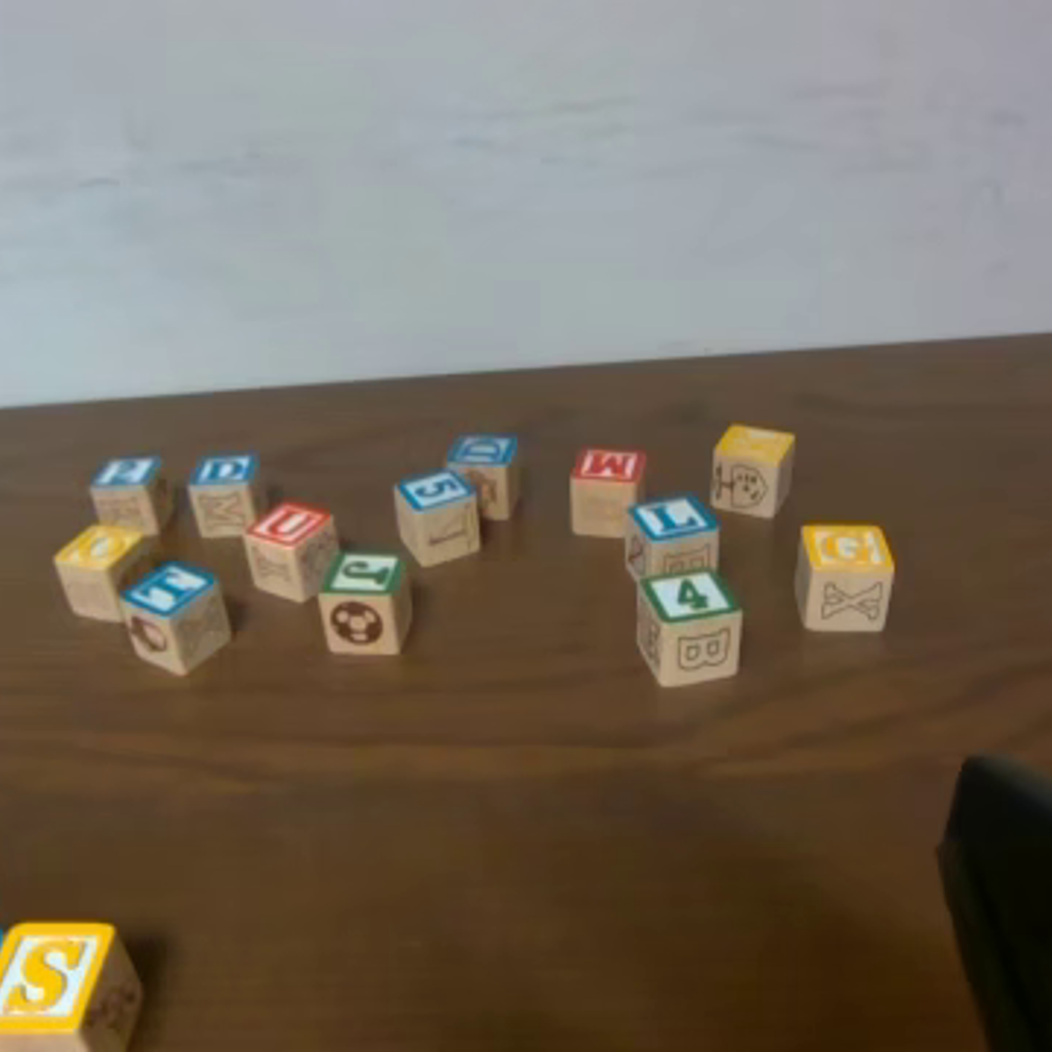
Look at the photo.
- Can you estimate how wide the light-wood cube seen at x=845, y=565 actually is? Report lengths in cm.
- Approximately 3.4 cm.
